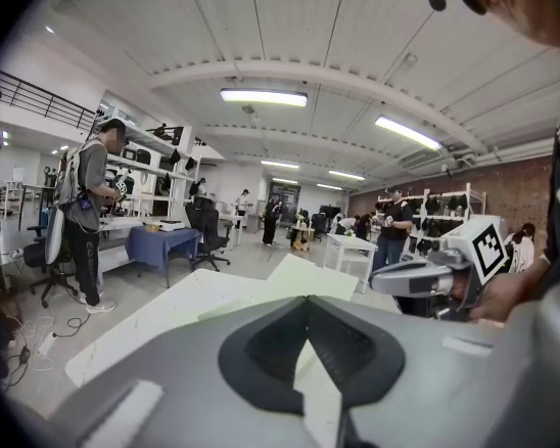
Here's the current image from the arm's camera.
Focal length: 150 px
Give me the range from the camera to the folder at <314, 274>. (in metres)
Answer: It's about 0.571 m away.
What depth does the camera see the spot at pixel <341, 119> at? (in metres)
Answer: Around 2.301 m.
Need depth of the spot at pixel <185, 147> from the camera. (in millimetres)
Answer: Somewhere near 3001 mm.
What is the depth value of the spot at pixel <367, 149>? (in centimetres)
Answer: 316.5 cm, roughly.
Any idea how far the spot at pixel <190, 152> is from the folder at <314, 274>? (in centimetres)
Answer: Somewhere around 389.6 cm.
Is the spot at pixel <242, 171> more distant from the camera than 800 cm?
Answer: No.
